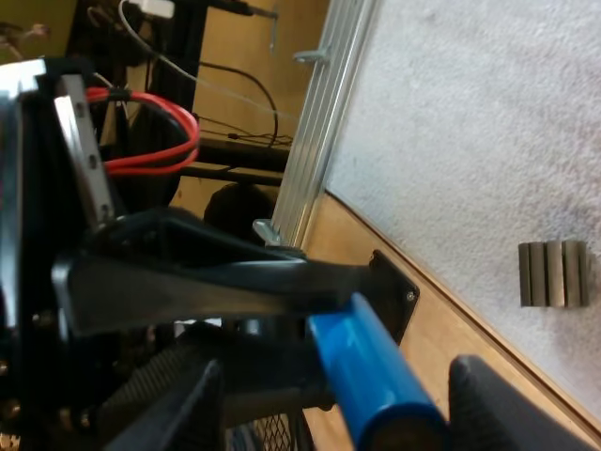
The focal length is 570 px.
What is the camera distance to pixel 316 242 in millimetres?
686

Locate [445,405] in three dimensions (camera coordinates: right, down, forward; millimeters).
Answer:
(113, 140, 471)

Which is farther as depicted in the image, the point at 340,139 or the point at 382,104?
the point at 340,139

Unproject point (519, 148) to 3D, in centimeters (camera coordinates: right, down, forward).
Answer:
(15.5, -6.3, 42.1)

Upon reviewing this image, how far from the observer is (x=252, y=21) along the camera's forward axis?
2.36 metres

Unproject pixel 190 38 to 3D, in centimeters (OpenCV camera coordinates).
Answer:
(-23.4, -38.9, 114.5)

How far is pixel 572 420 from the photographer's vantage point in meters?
0.37

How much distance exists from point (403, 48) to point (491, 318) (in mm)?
275

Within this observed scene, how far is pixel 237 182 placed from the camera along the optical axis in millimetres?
2258

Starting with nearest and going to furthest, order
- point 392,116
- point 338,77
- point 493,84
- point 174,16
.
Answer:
point 493,84
point 392,116
point 338,77
point 174,16

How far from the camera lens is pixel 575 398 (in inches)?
14.50

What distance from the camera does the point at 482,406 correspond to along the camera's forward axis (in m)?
0.09

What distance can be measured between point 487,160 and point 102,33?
1.11 metres

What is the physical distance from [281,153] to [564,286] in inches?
52.88

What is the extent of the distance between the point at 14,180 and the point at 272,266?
0.254ft

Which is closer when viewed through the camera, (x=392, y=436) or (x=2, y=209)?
(x=392, y=436)

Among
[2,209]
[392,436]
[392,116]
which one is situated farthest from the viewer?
[392,116]

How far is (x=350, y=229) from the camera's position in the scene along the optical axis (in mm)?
621

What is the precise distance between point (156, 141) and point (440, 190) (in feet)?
2.99

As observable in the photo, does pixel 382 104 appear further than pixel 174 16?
No

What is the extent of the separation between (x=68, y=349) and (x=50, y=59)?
0.08 m

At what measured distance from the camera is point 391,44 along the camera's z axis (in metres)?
0.57

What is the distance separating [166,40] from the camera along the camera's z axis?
1.15m
